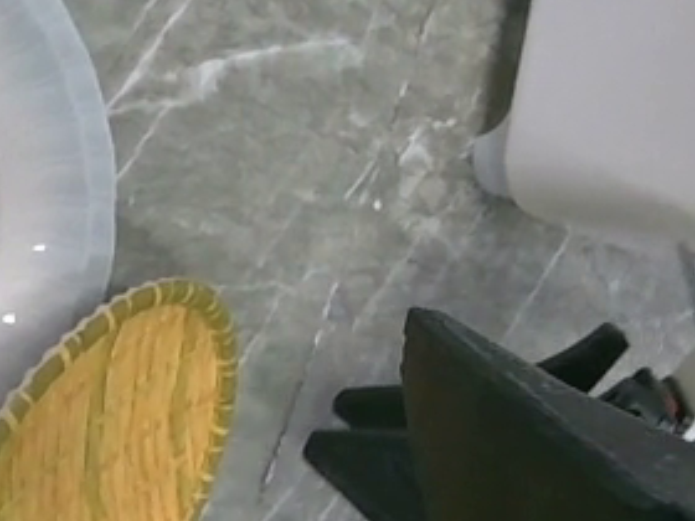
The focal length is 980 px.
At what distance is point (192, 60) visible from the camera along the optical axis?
0.371 m

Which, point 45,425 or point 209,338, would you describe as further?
point 209,338

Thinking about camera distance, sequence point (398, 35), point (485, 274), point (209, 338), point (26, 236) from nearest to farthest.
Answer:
1. point (26, 236)
2. point (209, 338)
3. point (398, 35)
4. point (485, 274)

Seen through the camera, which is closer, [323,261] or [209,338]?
[209,338]

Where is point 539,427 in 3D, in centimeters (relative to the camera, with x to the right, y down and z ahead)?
(1.8, 1.6, 10.1)

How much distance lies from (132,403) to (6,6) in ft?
0.464

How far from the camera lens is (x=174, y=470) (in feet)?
1.201

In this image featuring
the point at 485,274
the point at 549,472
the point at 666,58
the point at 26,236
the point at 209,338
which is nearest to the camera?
the point at 549,472

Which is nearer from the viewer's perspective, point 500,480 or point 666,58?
point 500,480

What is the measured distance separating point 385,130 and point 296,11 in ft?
0.264

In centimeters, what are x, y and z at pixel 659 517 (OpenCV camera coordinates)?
(2.3, 1.9, 7.9)

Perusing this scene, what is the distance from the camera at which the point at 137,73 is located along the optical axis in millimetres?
353

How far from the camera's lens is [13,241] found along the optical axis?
279 mm

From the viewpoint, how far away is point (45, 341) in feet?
0.962

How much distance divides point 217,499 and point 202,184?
13.7cm

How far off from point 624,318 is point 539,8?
263 mm

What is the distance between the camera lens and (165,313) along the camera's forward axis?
31.6cm

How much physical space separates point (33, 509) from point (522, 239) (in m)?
0.341

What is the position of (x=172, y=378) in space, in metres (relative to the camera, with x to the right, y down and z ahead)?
(-0.063, 0.042, 0.345)

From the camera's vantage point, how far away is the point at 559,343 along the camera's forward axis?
615mm

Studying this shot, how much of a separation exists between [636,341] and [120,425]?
1.464 ft

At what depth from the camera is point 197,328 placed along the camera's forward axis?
340 millimetres

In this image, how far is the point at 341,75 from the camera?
437 mm
